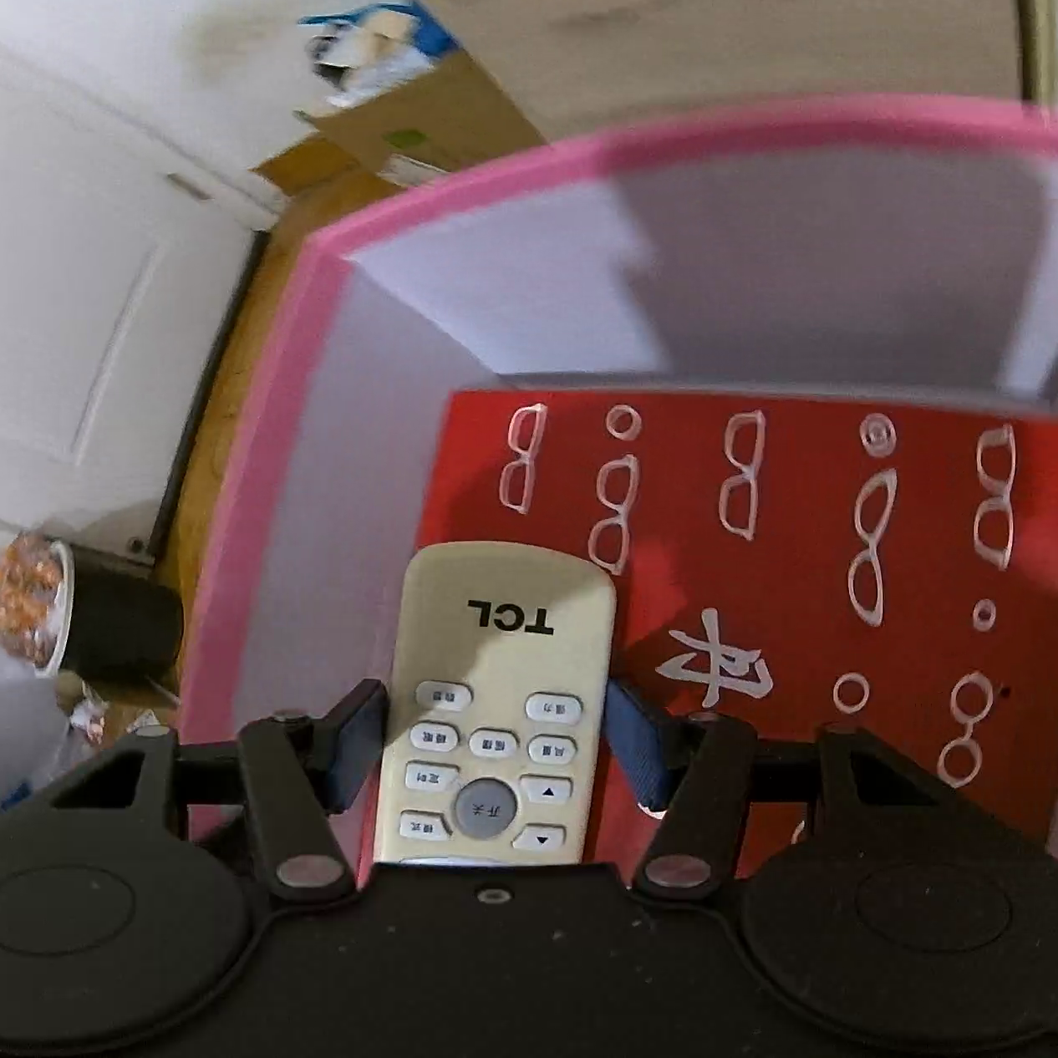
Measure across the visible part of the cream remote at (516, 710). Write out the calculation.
Actual span ≈ 4.6 cm
Edge pixels: (391, 696), (601, 721)
Span in pixels = √((601 - 391)² + (721 - 696)²) = 211 px
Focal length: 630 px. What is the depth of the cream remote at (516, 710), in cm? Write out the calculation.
Distance = focal length × actual span / span in pixels = 630 × 4.6 / 211 = 13.7 cm
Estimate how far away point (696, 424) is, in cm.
16.5
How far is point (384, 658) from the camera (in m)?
0.195
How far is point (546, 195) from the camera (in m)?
0.127
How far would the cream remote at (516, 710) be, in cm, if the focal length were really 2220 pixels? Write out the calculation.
Distance = focal length × actual span / span in pixels = 2220 × 4.6 / 211 = 48.4 cm
